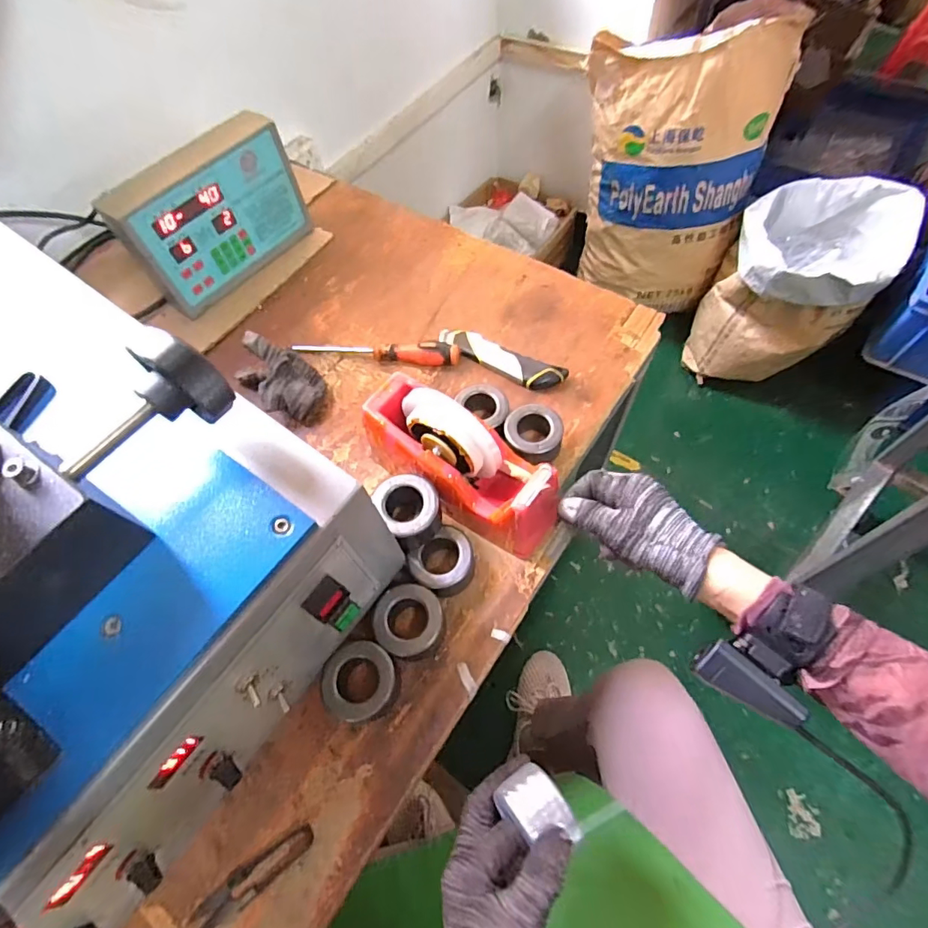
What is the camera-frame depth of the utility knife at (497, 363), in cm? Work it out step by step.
Edge pixels: (439, 332), (564, 381)
True size across the view ≈ 16.2 cm
Apparent size = √((564 − 439)² + (381 − 332)²) = 134 px
Focal length ≈ 500 px
Depth = focal length × true size / apparent size = 500 × 16.2 / 134 = 60.4 cm
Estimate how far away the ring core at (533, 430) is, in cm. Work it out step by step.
Edge pixels: (503, 433), (563, 433)
True size across the view ≈ 6.4 cm
Apparent size = 563 − 503 = 60 px
Depth = focal length × true size / apparent size = 500 × 6.4 / 60 = 53.3 cm
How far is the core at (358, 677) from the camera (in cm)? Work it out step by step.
Edge pixels: (357, 640), (357, 724)
True size across the view ≈ 7.2 cm
Apparent size = 724 − 640 = 84 px
Depth = focal length × true size / apparent size = 500 × 7.2 / 84 = 42.9 cm
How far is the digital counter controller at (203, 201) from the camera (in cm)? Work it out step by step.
Edge pixels: (125, 245), (278, 131)
True size across the view ≈ 24.5 cm
Apparent size = √((278 − 125)² + (245 − 131)²) = 191 px
Depth = focal length × true size / apparent size = 500 × 24.5 / 191 = 64.1 cm
